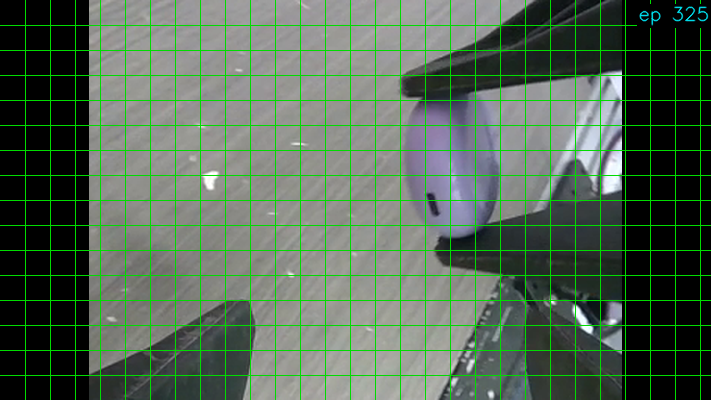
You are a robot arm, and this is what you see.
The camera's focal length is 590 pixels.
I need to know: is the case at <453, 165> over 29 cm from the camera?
no
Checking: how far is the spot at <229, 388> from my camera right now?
12.9 cm.
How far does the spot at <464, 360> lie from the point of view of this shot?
About 38.9 cm from the camera.
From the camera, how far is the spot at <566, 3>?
Roughly 17.3 cm from the viewpoint.
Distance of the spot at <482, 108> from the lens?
Approximately 18.2 cm.
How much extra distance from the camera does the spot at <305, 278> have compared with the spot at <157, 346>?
Around 20.6 cm deeper.
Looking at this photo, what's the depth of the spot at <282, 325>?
It's roughly 29.7 cm from the lens.
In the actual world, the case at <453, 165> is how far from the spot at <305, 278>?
About 16.5 cm apart.
